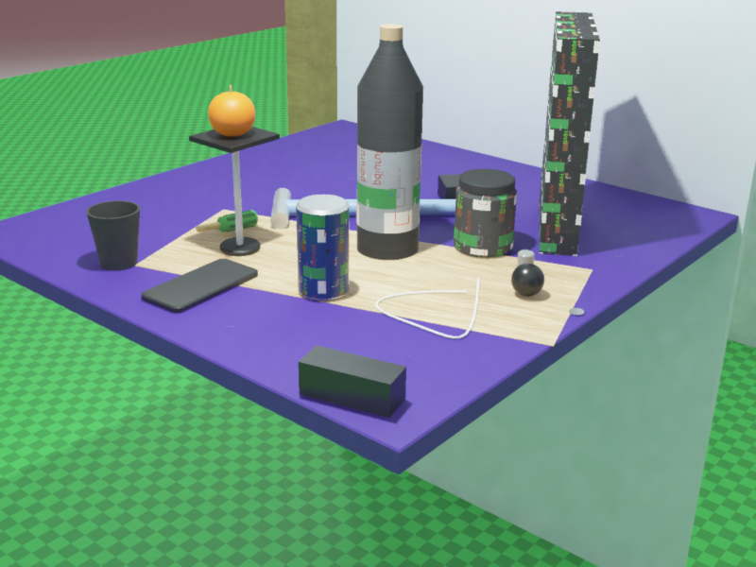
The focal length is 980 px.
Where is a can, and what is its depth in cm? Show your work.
Position in the image: (323, 247)
Opposite edges: (322, 195), (322, 300)
Size in pixels = 300 - 195 = 105 px
Real size ≈ 13.2 cm
Depth = focal length * real size / size in pixels = 980 * 13.2 / 105 = 123.2 cm
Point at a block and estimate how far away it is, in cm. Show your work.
Position in the image: (352, 381)
Opposite edges: (299, 368), (405, 393)
Size in pixels = sqrt((405 - 299)^2 + (393 - 368)^2) = 109 px
Real size ≈ 11.3 cm
Depth = focal length * real size / size in pixels = 980 * 11.3 / 109 = 101.6 cm
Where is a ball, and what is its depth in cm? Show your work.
Position in the image: (527, 280)
Opposite edges: (527, 263), (527, 296)
Size in pixels = 296 - 263 = 33 px
Real size ≈ 4.2 cm
Depth = focal length * real size / size in pixels = 980 * 4.2 / 33 = 124.7 cm
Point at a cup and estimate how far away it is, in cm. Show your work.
Position in the image: (115, 233)
Opposite edges: (112, 200), (112, 269)
Size in pixels = 269 - 200 = 69 px
Real size ≈ 9.7 cm
Depth = focal length * real size / size in pixels = 980 * 9.7 / 69 = 137.8 cm
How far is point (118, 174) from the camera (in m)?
4.122
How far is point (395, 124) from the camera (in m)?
1.278
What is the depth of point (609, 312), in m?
1.243
